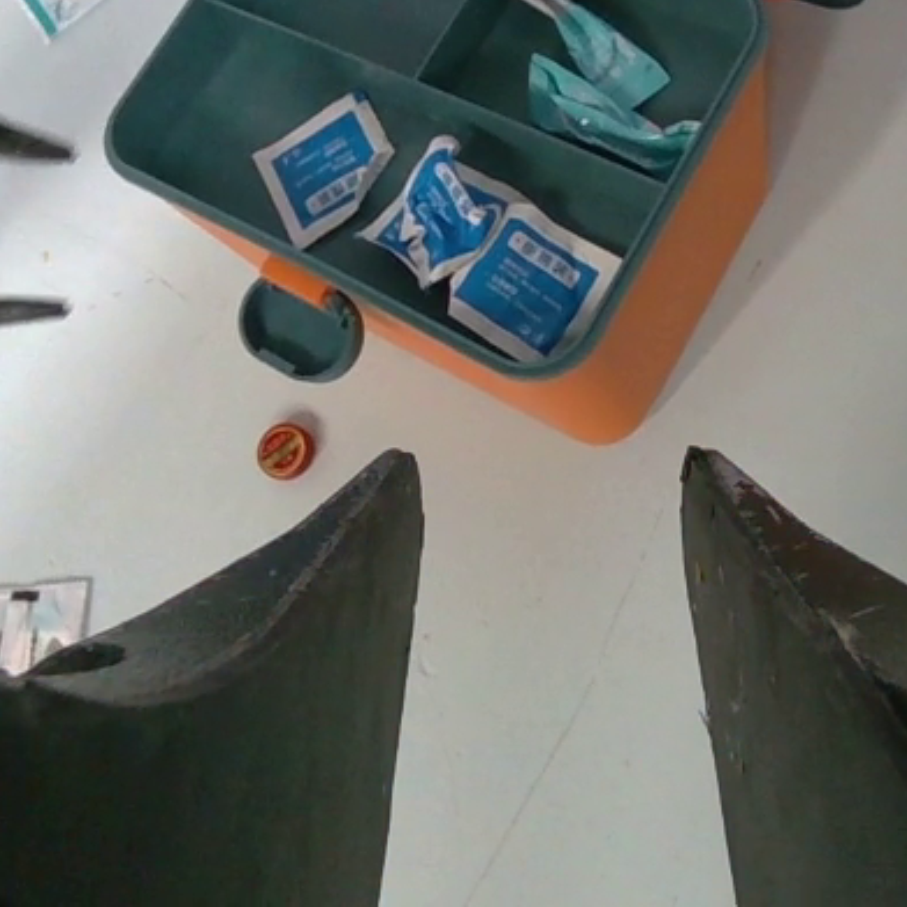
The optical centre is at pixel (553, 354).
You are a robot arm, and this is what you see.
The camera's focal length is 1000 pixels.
<question>Estimate the offset from the camera to the medicine kit in meters, expressed along x right, y down, z forward.</question>
<answer>(-0.070, -0.106, 0.367)</answer>
<question>Please provide the camera-relative position of the packet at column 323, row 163 as an (x, y, z) triple in meters, using the convention x right, y down, z forward.</question>
<answer>(-0.088, -0.073, 0.381)</answer>
